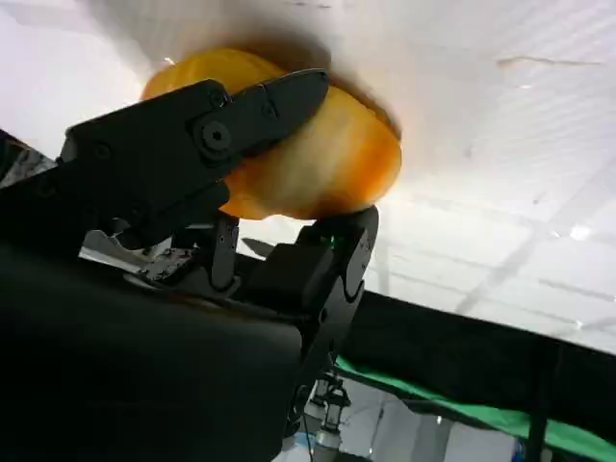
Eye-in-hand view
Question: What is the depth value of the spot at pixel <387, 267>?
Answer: 14 inches

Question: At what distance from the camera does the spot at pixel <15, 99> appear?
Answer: 10 inches

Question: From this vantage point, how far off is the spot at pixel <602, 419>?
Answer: 24 inches

